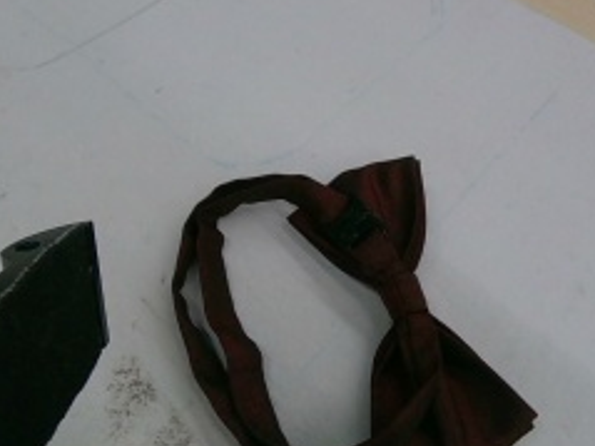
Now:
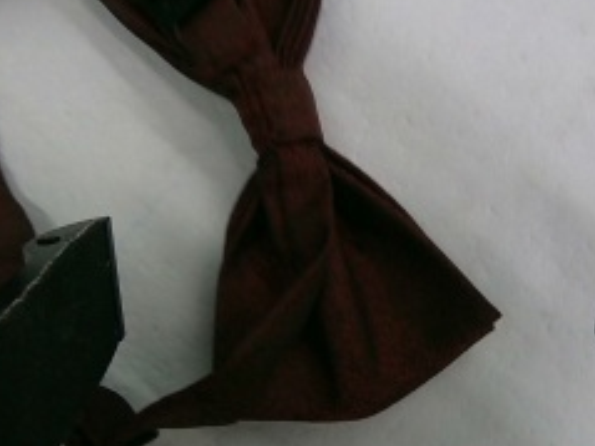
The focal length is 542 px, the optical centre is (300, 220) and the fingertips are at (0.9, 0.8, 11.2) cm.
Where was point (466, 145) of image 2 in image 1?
[507, 320]
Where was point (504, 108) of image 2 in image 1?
[528, 300]
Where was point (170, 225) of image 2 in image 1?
[335, 358]
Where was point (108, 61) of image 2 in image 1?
[298, 262]
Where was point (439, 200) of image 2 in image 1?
[494, 352]
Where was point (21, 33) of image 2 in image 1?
[247, 243]
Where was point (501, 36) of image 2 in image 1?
[523, 259]
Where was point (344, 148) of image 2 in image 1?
[440, 317]
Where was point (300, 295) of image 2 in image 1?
[423, 398]
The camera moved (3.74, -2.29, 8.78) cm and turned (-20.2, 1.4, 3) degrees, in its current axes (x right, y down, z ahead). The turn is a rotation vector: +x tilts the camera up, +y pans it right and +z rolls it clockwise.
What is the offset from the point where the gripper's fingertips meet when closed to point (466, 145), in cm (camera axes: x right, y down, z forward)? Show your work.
Match in image 1: (507, 320)
Lens distortion: small, but there's too little parallax to triangulate reliably
Depth ≈ 12.4 cm
Right of the camera = (x - centre x) * depth / focal length = (466 - 300) * 12.4 / 542 = 3.8 cm
Down from the camera = (y - centre y) * depth / focal length = (145 - 220) * 12.4 / 542 = -1.7 cm
Offset = (right, down, depth) - fingertips = (3.8, -1.7, 12.4) - (0.9, 0.8, 11.2) = (2.9, -2.5, 1.2) cm
Between the fingers? no
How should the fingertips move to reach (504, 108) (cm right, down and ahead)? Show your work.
Match in image 1: (528, 300)
Lens distortion: small, but there's too little parallax to triangulate reliably
Depth ≈ 12.6 cm
Right of the camera = (x - centre x) * depth / focal length = (504 - 300) * 12.6 / 542 = 4.7 cm
Down from the camera = (y - centre y) * depth / focal length = (108 - 220) * 12.6 / 542 = -2.6 cm
Offset = (right, down, depth) - fingertips = (4.7, -2.6, 12.6) - (0.9, 0.8, 11.2) = (3.8, -3.4, 1.4) cm
Between the fingers? no
